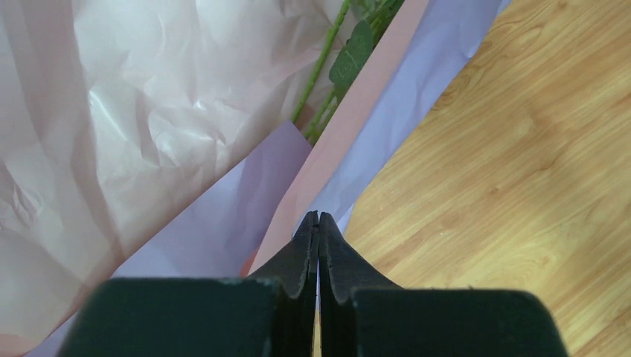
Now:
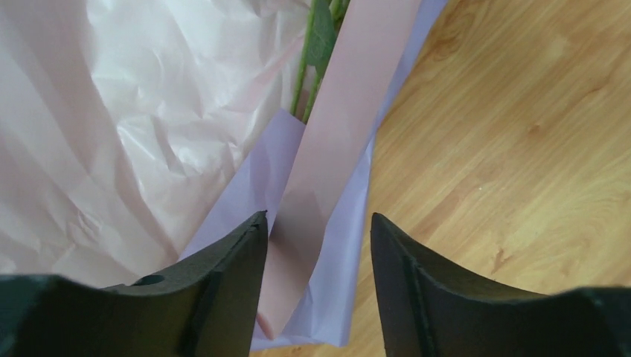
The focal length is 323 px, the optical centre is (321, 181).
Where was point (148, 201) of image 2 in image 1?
[105, 185]
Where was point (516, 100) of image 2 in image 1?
[486, 162]
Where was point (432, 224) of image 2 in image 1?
[394, 259]
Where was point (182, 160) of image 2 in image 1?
[159, 147]
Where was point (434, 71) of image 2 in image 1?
[427, 119]
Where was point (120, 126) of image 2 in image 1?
[94, 93]
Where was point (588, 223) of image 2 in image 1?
[515, 278]
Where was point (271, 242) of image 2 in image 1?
moved
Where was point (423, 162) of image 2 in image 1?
[400, 200]
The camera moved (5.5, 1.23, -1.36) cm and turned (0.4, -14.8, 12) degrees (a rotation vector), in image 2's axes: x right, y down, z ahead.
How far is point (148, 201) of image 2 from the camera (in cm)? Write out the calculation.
Match in image 1: (105, 185)
Lens distortion: small
With the camera's turn undone = (105, 185) rotated by (-0.4, 14.8, -12) degrees = (214, 218)
Parallax in x = 214 - 148 = 66 px
Pixels from centre = 214 - 321 = -107 px
Depth = (focal length * move right - pixels from centre * move ahead) / parallax = (323 * 5.5 - (-107) * (-1.36)) / 66 = (1776.5 - 145.52) / 66 = 1630.98 / 66 = 24.7 cm
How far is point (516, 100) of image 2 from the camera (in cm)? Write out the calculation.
Match in image 1: (486, 162)
Lens distortion: small
With the camera's turn undone = (486, 162) rotated by (-0.4, 14.8, -12) degrees = (600, 111)
Parallax in x = 600 - 516 = 84 px
Pixels from centre = 600 - 321 = 279 px
Depth = (focal length * move right - pixels from centre * move ahead) / parallax = (323 * 5.5 - 279 * (-1.36)) / 84 = (1776.5 - (-379.44)) / 84 = 2155.94 / 84 = 25.7 cm
